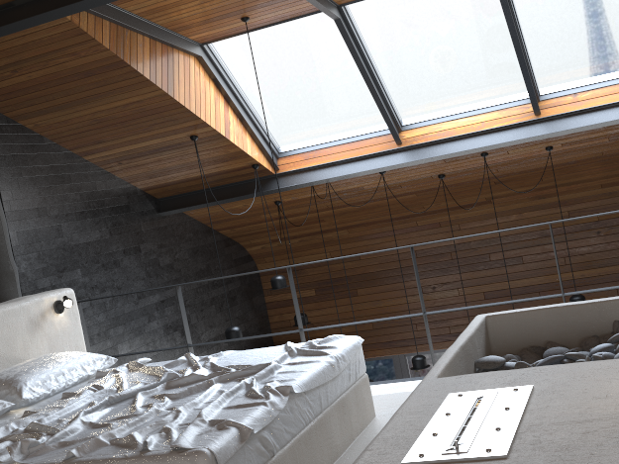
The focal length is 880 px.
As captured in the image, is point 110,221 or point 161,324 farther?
point 161,324

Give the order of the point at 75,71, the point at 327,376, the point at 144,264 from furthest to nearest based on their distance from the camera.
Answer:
the point at 144,264, the point at 75,71, the point at 327,376

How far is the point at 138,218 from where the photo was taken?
8932mm

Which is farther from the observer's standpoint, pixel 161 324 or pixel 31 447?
pixel 161 324

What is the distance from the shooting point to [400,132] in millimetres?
8470

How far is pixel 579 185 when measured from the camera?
9.66m

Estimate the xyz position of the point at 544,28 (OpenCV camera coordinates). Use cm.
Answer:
(198, -172, 743)

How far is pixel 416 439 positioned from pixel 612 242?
787 cm

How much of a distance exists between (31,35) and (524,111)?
437cm

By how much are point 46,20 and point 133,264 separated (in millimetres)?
3496

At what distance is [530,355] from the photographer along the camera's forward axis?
437 cm

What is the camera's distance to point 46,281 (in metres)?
7.41

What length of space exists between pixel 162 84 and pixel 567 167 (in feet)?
14.6

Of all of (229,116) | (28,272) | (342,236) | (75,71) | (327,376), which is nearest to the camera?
(327,376)

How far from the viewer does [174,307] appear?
9310 mm

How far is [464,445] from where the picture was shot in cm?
253

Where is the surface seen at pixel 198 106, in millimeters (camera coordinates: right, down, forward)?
(-955, -1083, 7547)

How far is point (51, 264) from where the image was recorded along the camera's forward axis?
7506mm

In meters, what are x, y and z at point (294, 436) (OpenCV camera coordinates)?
(-0.06, 0.83, 3.54)

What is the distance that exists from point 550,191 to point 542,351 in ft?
18.6

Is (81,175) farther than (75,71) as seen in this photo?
Yes

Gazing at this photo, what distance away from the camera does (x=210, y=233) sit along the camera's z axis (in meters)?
10.4

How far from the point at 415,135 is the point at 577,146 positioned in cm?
164
